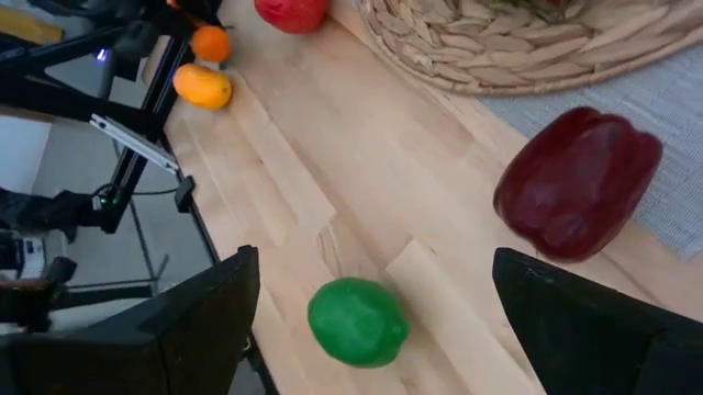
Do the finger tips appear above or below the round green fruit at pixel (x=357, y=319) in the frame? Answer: In the frame, the finger tips are above the round green fruit at pixel (x=357, y=319).
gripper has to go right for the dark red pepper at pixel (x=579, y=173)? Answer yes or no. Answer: yes
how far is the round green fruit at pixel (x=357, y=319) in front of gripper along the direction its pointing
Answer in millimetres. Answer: 120 mm or so.
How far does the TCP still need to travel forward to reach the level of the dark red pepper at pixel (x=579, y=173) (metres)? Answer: About 0.078 m.
